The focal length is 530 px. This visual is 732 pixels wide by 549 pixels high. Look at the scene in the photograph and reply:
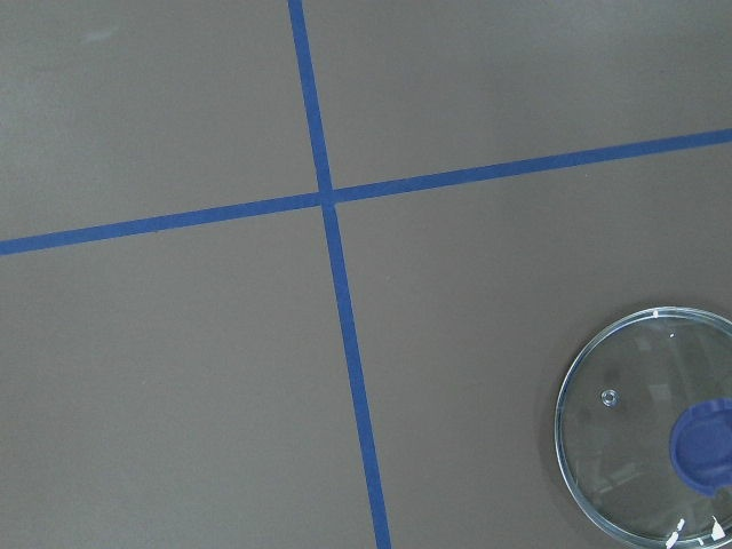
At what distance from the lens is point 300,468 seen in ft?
1.241

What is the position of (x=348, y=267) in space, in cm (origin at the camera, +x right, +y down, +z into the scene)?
(-1.3, -0.7, 38.5)

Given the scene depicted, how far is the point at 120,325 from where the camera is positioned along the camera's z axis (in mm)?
379

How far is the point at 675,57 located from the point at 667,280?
0.553 ft

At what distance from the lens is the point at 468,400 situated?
38.4cm

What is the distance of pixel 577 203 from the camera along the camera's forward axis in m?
0.392

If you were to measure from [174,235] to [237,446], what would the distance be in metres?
0.158

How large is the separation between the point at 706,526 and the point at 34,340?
498 mm

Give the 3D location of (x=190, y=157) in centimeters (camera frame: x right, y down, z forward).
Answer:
(-12.7, -8.7, 38.5)

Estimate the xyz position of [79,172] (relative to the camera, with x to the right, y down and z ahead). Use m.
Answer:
(-0.207, -0.076, 0.383)

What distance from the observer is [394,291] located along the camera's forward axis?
0.386m

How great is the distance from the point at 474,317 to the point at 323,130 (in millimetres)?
175

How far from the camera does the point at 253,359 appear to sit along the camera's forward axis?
1.248 feet

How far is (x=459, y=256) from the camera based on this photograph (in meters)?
0.388

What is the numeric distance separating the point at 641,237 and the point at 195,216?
32.7cm

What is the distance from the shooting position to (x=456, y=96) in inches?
15.45

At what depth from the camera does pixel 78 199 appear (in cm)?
38.2

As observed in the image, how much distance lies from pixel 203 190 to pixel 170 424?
16.9 cm
